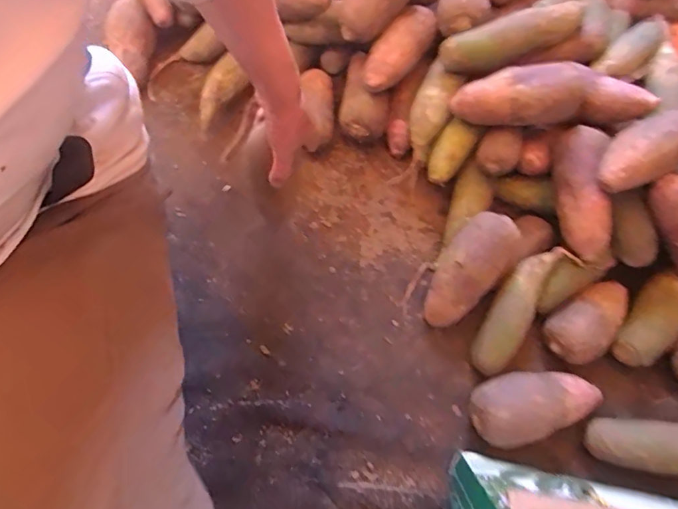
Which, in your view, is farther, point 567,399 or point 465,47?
point 465,47

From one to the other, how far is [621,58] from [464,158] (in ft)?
0.93

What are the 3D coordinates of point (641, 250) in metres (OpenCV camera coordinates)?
(0.386, -0.005, 0.676)

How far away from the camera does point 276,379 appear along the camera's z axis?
0.66 metres

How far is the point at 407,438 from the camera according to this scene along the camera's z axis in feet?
2.10

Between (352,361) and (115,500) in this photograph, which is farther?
(352,361)

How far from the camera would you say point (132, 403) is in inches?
9.89

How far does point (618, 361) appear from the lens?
0.69m

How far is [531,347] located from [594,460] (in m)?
0.15

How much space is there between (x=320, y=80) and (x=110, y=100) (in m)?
0.47

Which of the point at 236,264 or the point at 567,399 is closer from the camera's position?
the point at 567,399

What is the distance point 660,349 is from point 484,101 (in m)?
0.38

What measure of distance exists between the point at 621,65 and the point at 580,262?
0.29m

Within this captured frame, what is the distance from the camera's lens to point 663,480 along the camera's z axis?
65.6 centimetres

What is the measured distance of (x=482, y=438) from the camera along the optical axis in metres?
0.64

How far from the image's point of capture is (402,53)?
2.337 feet

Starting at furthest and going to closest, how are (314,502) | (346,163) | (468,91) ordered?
(346,163)
(468,91)
(314,502)

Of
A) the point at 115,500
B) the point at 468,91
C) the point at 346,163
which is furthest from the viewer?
the point at 346,163

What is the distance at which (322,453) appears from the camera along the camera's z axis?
0.63 m

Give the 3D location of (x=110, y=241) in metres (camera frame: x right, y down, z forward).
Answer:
(-0.145, -0.008, 0.319)

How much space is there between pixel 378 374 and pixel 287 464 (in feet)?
0.52

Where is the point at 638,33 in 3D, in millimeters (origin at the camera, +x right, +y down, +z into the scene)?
(435, -322, 769)

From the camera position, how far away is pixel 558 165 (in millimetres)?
678
